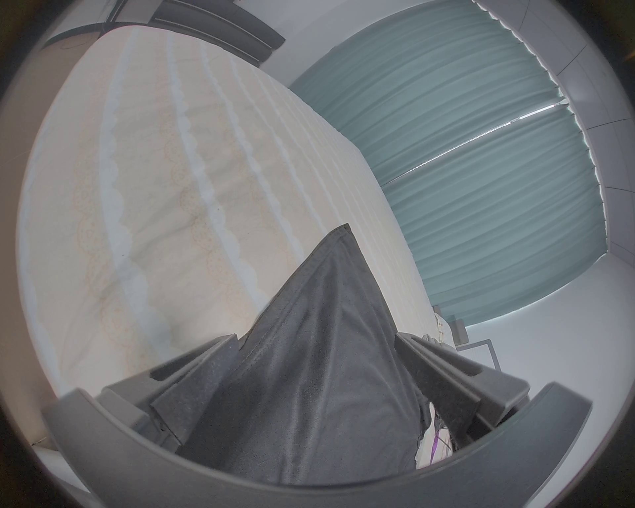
Of pixel (211, 310) and pixel (373, 140), the more distant from the viewpoint is pixel (373, 140).
From the viewpoint of this photo, pixel (445, 367) is 50 millimeters away.
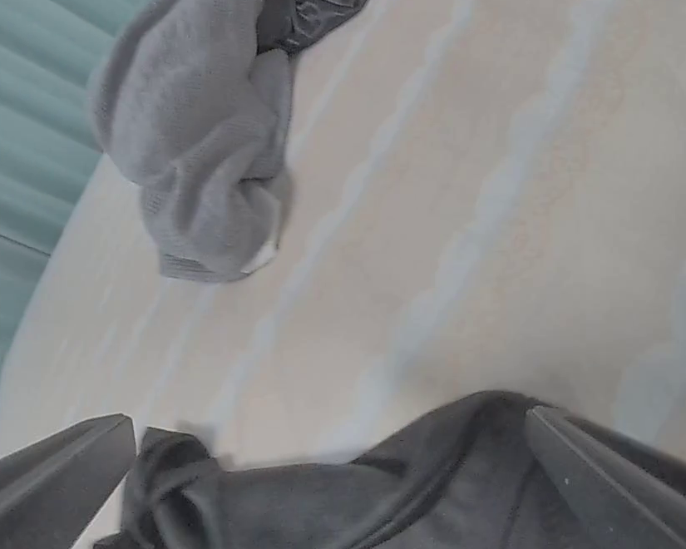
Of pixel (55, 150) and pixel (262, 57), the more distant from the viewpoint is pixel (55, 150).
From the viewpoint of this photo, pixel (458, 96) is 179 millimeters away.
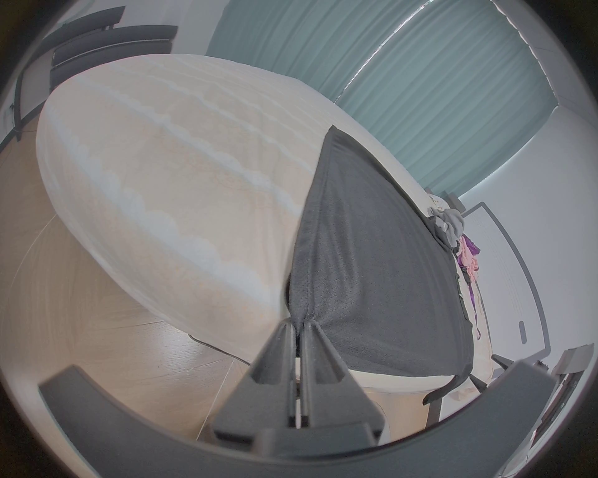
Of pixel (238, 374) and pixel (289, 238), the more distant from the viewpoint is pixel (238, 374).
From the viewpoint of this photo, pixel (424, 165) is 1333 millimeters away.
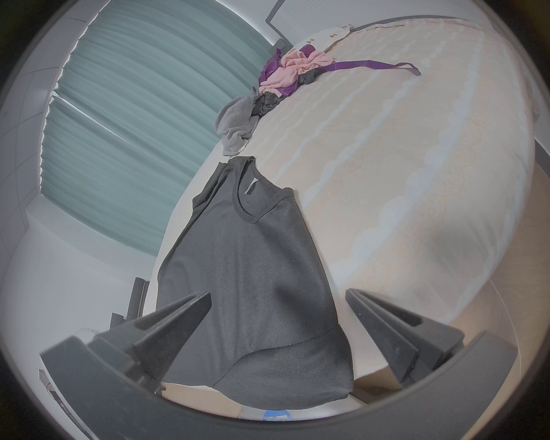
Of pixel (227, 99) and pixel (223, 194), the more distant from the viewpoint is pixel (227, 99).
From the viewpoint of this photo, pixel (314, 323) is 83 millimeters away.
